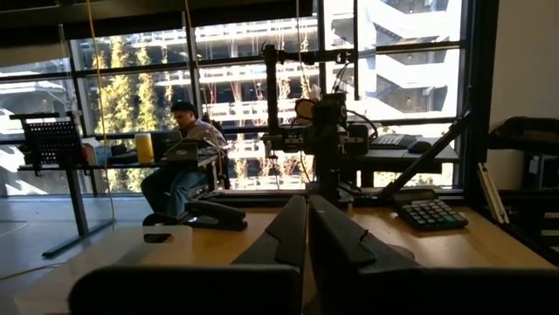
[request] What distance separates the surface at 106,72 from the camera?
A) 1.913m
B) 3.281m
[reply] B
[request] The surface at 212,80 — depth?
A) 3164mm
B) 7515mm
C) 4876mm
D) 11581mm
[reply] A
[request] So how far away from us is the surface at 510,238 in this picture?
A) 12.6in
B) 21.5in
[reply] B
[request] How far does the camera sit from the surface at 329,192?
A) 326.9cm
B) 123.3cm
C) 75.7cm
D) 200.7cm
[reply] C
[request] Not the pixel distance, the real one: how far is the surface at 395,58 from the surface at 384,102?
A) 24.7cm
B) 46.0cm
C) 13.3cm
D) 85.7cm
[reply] B
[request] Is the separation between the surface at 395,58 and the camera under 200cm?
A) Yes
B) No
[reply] B
